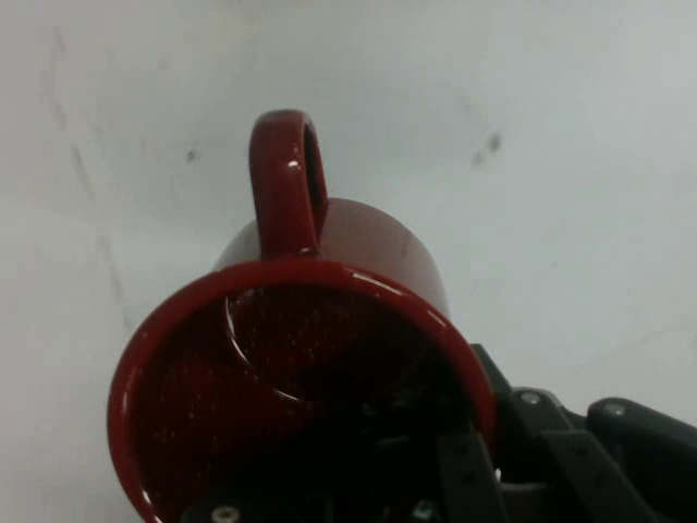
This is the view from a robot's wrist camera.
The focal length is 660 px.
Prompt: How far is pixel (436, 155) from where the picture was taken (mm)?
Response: Roughly 348 millimeters from the viewpoint.

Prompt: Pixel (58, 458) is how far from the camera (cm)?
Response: It's roughly 37.0 centimeters from the lens.

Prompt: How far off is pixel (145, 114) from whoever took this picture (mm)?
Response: Maybe 363 millimeters.

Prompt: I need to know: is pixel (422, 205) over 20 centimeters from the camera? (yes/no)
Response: yes

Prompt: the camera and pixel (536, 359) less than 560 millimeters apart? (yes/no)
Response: yes

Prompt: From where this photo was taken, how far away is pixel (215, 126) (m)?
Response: The depth is 0.359 meters.

